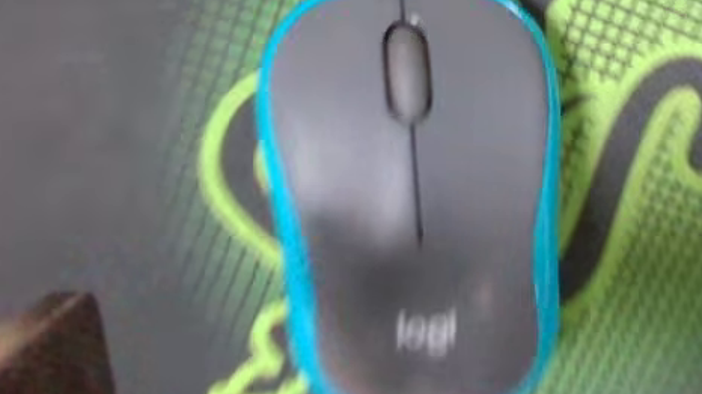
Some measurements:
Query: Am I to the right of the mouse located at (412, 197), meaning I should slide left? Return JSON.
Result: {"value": true}
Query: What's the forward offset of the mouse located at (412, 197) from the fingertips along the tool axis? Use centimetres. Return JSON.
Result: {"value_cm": 4.2}
